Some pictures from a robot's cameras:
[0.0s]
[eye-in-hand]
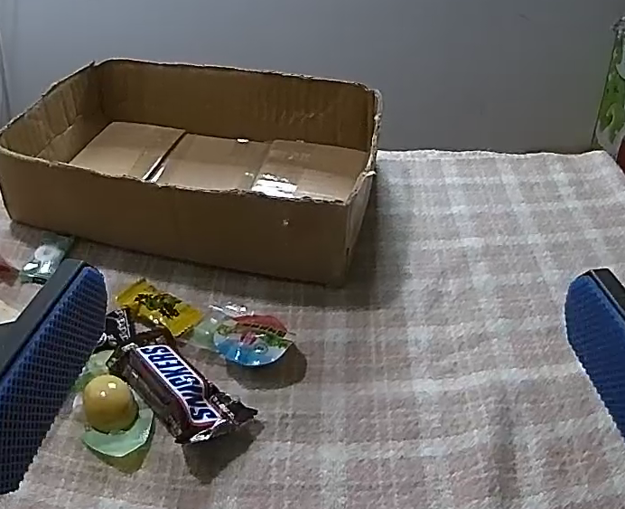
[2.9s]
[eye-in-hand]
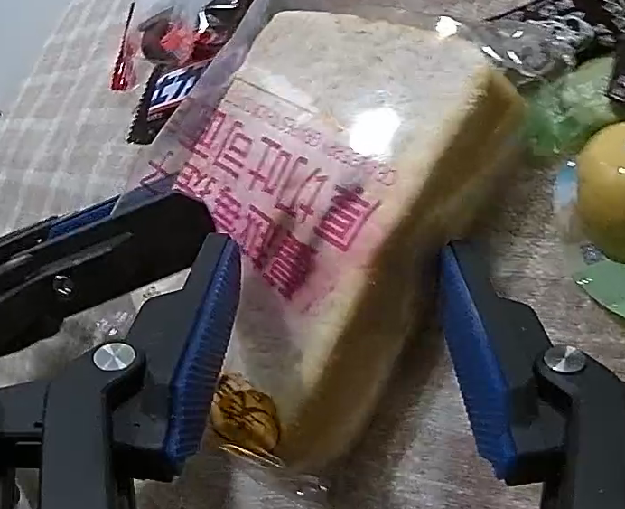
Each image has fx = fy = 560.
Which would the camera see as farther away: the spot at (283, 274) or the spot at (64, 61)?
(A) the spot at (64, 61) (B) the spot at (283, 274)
(A)
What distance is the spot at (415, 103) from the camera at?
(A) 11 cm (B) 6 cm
(A)
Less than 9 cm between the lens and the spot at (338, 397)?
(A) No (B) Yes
(A)
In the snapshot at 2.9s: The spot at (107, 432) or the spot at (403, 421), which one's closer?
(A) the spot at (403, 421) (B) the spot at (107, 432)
(B)
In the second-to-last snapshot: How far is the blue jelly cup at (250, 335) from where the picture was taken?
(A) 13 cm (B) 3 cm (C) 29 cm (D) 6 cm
(C)
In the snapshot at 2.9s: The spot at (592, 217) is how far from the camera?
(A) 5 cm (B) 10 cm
(B)
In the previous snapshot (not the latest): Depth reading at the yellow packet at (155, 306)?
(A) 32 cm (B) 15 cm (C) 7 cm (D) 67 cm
(A)
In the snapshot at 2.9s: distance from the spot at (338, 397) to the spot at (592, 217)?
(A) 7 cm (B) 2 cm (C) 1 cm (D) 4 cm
(A)
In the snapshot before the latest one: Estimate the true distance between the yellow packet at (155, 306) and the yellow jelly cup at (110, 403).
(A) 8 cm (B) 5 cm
(A)
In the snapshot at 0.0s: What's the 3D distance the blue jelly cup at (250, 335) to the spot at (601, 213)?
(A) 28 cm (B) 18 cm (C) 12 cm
(A)
